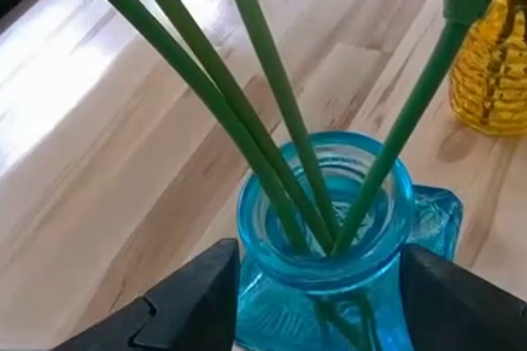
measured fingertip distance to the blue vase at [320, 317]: 29 millimeters
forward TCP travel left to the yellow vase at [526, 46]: 124 millimeters
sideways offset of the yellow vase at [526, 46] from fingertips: right: 101 millimeters
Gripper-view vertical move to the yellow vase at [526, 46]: up
